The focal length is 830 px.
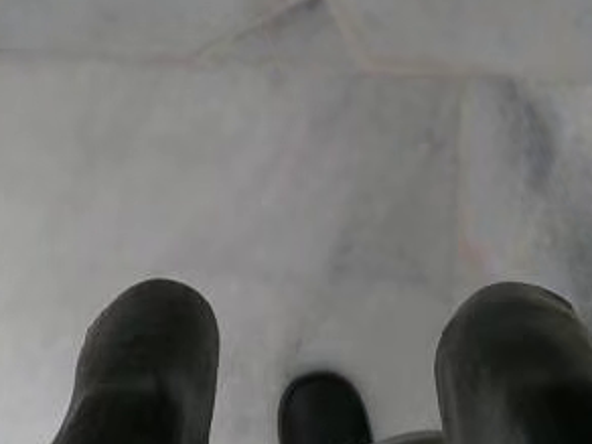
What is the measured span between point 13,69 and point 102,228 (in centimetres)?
13.5

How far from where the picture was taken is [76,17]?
0.625 metres

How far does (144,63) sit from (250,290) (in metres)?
0.188

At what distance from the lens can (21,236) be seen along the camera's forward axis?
62.5cm

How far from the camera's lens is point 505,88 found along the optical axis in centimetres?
64.0

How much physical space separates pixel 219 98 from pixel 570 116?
0.267 m

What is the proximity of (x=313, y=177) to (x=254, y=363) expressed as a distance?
0.151 metres

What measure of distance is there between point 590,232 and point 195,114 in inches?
12.45

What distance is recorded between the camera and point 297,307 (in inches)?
24.98

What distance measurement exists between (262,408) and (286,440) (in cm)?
3.5

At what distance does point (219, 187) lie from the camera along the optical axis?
2.072ft

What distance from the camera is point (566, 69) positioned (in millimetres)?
642

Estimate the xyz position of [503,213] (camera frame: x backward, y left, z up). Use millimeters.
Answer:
(-641, -159, 5)

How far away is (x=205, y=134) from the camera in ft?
2.069

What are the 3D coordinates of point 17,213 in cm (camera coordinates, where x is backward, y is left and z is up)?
(-62.5, 21.3, 0.6)

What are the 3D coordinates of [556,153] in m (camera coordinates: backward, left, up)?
(-0.642, -0.199, 0.051)

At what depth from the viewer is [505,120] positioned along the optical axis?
64.1cm

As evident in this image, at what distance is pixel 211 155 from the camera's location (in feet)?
2.071
